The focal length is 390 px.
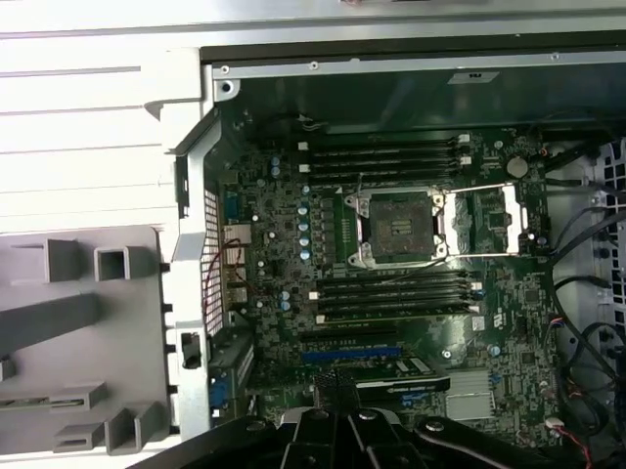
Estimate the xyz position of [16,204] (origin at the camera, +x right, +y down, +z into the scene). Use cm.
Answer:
(-29.1, -3.3, 37.9)

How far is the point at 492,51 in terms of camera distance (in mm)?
217

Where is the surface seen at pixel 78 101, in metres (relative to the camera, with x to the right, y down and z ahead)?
(-0.231, -0.137, 0.383)

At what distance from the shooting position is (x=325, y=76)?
8.68 inches

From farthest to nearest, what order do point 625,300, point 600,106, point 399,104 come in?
1. point 625,300
2. point 600,106
3. point 399,104

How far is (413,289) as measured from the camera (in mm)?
361

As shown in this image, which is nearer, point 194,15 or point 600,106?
point 600,106

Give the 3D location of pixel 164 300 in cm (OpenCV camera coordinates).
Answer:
(-14.3, 6.1, 37.9)

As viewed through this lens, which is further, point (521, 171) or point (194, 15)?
point (194, 15)

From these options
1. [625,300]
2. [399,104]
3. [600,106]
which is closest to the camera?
[399,104]

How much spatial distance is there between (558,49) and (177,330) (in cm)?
26.6

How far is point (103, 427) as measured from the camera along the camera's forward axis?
36.3 cm

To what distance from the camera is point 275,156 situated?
1.186 ft

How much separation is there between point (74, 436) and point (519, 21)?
1.926 feet

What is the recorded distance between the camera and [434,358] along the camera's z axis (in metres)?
0.36

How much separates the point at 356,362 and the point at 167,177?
251mm

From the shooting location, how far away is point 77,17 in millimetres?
385

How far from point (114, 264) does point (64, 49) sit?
0.23 m

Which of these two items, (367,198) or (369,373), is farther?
(367,198)

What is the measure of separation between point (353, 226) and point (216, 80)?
190 millimetres

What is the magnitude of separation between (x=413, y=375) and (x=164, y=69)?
0.27m

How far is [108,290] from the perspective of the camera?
0.37 m

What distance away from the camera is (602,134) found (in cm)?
37.5
